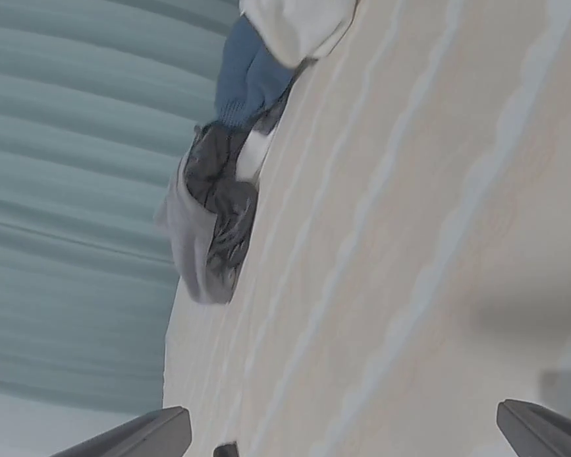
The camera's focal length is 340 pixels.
### Please tell me the depth of the point at (185, 399) as seen from the camera. Answer in centimeters. A rough figure will do.
Estimated at 76 centimeters.

### Find the distance between the point at (123, 252) and the camera. Answer in centimeters. A rough figure will do.
It's roughly 183 centimeters from the lens.

### How far does the point at (494, 446) lie from the point of view of this shot in centimeters? A rough figure will do.
9 centimeters.

### Tell me the distance between the camera and the point at (259, 121). Answer in centimeters. A rough figure will do.
Its depth is about 52 centimeters.

### How much distance separates the camera from the point at (79, 6) in centimeters? A rough figure will do.
It's roughly 121 centimeters from the lens.

### Please report the distance between the lens and the point at (322, 43). Answer in centimeters. A rough figure will do.
It's 35 centimeters away.

